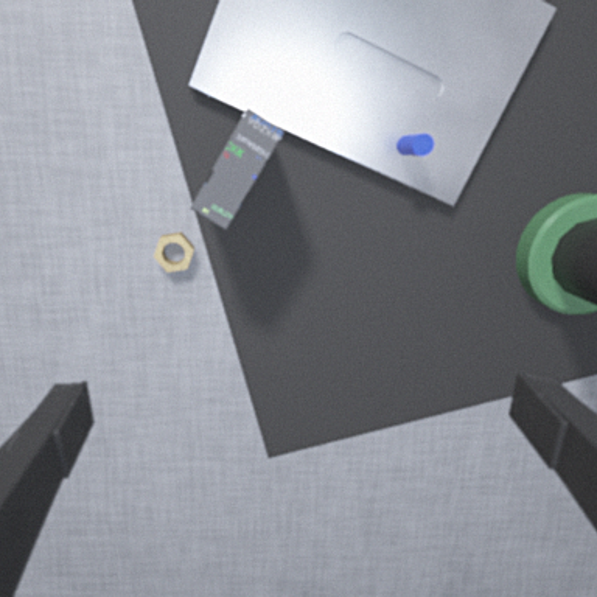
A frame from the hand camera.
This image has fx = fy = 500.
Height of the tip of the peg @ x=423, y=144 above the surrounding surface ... 0.03 metres
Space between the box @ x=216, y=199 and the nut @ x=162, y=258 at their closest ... 0.03 metres
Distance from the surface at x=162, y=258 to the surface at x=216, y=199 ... 0.11 metres
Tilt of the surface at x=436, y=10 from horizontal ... 0°
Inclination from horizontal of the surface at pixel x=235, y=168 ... 0°
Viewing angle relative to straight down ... 18°
